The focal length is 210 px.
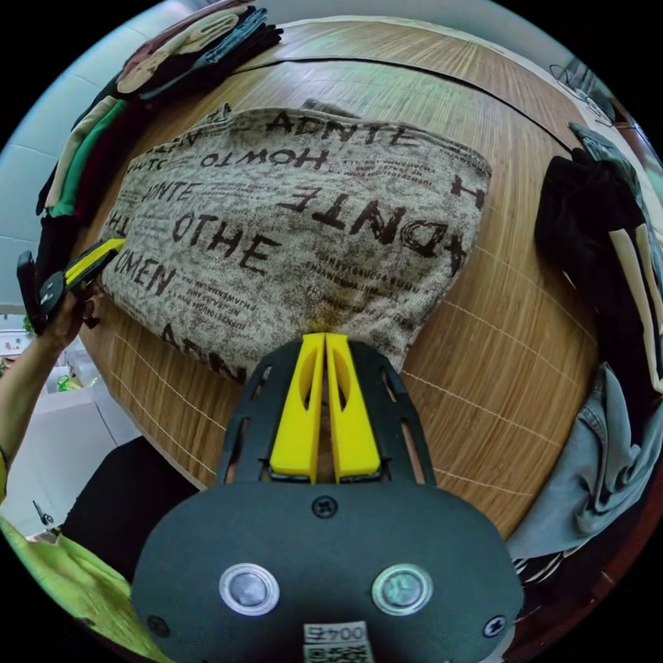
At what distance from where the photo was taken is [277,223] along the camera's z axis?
0.647 feet

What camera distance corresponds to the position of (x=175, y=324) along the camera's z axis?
203 millimetres

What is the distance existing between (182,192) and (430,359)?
1.398ft

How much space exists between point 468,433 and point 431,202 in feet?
0.767

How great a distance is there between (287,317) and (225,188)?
0.214 meters

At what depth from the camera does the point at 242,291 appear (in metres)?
0.194

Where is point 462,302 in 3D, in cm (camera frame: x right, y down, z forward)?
(13.4, -3.2, 19.2)

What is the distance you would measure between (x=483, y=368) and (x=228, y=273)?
11.17 inches

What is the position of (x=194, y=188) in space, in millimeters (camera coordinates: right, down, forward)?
(-209, -226, 246)

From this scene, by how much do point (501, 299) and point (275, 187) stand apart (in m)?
0.281

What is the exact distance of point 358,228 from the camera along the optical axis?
17.5cm

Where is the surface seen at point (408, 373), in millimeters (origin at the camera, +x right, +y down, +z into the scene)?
(76, 40, 197)

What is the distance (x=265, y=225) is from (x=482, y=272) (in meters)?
0.234

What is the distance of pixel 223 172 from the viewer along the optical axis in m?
0.247

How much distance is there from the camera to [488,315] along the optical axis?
0.187 metres

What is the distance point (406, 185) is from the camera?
0.172m

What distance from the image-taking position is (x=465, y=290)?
0.631 ft

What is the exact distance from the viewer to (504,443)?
172 millimetres
